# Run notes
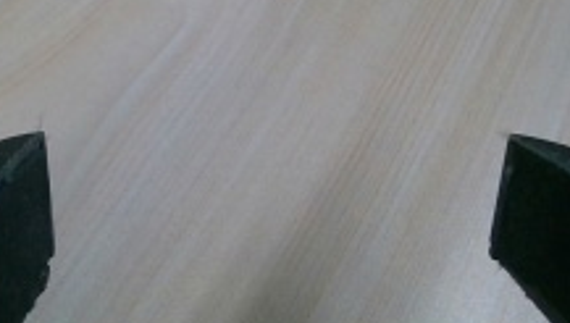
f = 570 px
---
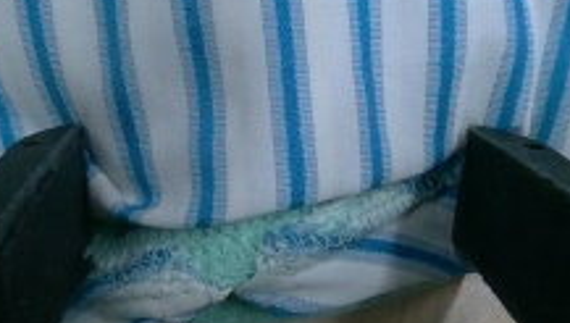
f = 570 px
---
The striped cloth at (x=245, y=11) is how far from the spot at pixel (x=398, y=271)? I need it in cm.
Close to 5 cm.

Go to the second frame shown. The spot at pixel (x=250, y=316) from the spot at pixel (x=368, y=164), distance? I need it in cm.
That's roughly 4 cm.

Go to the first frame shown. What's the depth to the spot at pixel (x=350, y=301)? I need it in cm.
Close to 16 cm.

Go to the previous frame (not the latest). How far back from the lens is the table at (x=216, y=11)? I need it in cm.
19 cm.

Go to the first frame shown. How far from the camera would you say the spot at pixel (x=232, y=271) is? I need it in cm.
16 cm, roughly.

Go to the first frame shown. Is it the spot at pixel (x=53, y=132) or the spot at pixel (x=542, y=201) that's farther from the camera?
The spot at pixel (x=53, y=132) is the farther one.

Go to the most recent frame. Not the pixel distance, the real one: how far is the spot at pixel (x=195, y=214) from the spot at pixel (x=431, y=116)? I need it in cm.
approx 4 cm

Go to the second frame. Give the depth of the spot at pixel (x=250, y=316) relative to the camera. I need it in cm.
Approximately 10 cm.

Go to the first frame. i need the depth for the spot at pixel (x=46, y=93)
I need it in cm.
It's about 17 cm away.

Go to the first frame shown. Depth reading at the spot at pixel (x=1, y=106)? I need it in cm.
I'd say 17 cm.

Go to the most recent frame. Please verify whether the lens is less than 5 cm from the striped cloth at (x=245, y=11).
no

